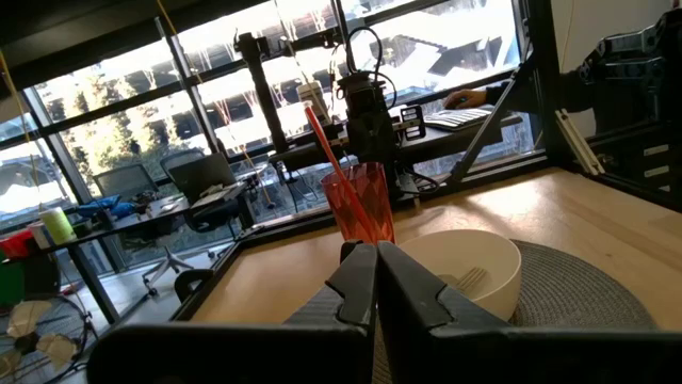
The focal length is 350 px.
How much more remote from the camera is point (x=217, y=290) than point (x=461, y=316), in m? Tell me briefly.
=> The gap is 0.598 m.
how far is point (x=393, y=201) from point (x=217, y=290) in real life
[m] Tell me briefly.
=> About 0.408 m apart.
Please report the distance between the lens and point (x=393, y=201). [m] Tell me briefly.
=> It's roughly 0.773 m from the lens.
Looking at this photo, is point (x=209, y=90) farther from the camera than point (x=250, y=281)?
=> Yes
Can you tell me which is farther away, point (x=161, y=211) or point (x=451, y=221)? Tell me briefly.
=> Probably point (x=161, y=211).
